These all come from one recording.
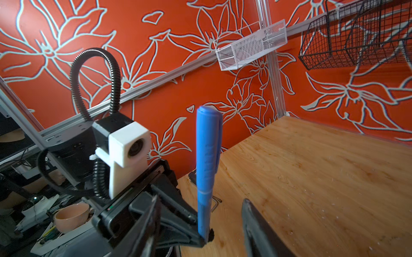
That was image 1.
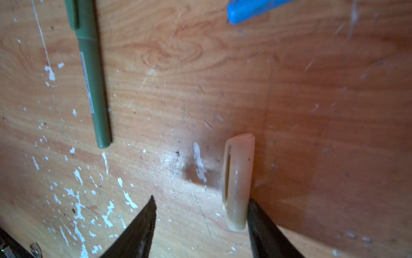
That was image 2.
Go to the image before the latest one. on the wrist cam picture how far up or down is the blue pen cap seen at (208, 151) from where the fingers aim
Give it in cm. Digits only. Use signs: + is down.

-4

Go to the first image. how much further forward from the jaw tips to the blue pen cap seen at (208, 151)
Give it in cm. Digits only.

1

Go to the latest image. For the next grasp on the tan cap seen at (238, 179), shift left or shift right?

right

